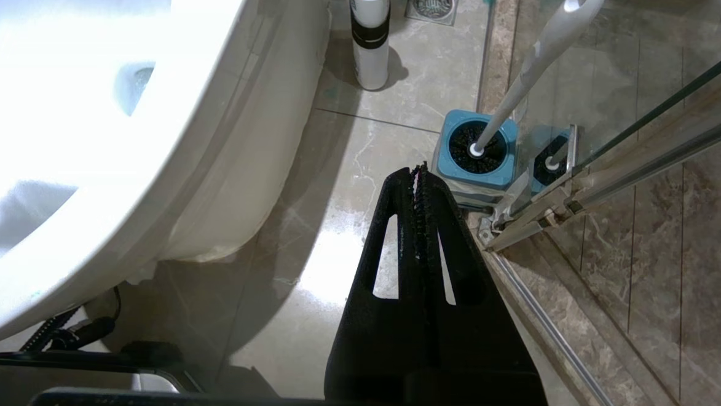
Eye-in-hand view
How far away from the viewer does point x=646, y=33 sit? About 0.272 m
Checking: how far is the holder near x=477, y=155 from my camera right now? About 0.538 m
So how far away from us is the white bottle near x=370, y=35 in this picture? About 0.605 m
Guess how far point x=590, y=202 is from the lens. About 0.330 m
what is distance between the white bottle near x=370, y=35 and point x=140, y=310 About 0.583 m
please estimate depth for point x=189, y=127 About 0.303 m
